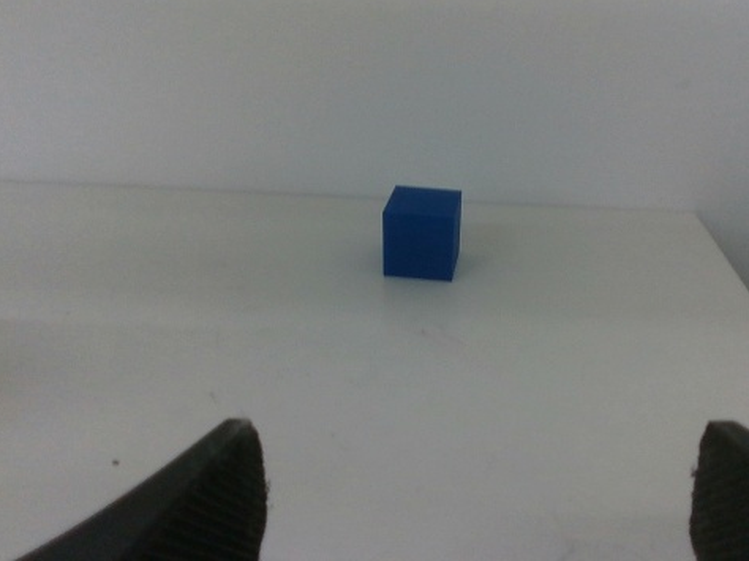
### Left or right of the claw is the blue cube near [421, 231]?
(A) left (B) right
A

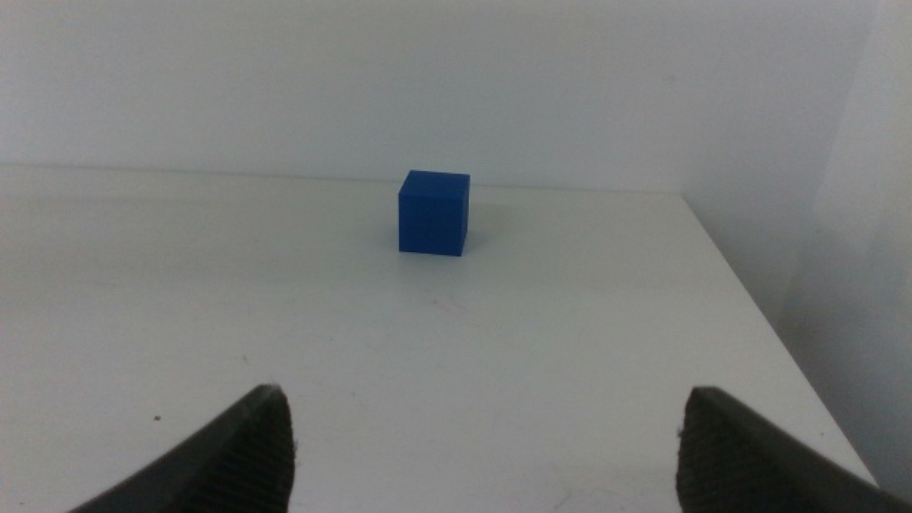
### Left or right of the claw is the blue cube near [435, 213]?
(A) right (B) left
B

